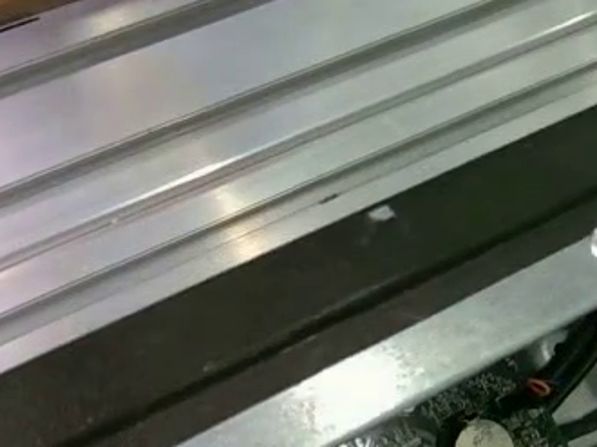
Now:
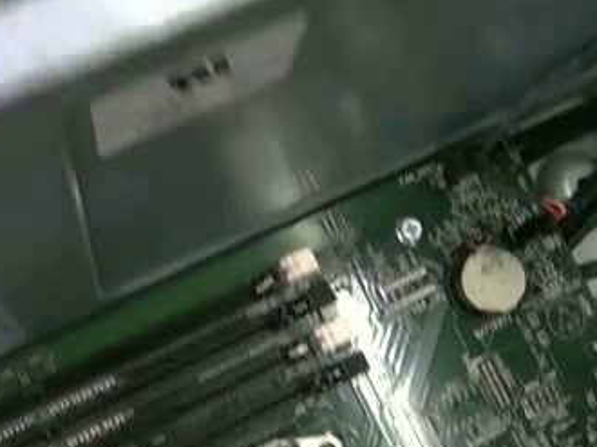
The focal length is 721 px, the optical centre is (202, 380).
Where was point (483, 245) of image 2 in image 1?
[474, 419]
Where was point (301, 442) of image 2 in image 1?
out of view
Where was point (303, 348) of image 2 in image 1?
out of view
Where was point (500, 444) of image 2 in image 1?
out of view
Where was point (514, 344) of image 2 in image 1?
out of view
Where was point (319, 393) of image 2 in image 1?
out of view
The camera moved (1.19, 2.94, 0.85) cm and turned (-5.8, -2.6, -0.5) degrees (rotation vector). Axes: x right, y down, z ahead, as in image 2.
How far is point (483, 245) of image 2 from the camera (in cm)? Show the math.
Same point in image 1: (474, 419)
Lens distortion: small
Without the rotation = (474, 419) rotated by (5.8, 2.6, 0.5) degrees = (512, 349)
Shift in y = 349 - 245 = 104 px
Pixels from centre = 349 - 380 = -31 px
Depth = (focal length * move down - pixels from centre * move ahead) / shift = (721 * 2.94 - (-31) * 0.85) / 104 = (2119.74 - (-26.35)) / 104 = 2146.09 / 104 = 20.6 cm
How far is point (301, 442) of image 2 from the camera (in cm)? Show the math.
Same point in image 1: out of view, so can't triangulate
Depth: about 20.2 cm
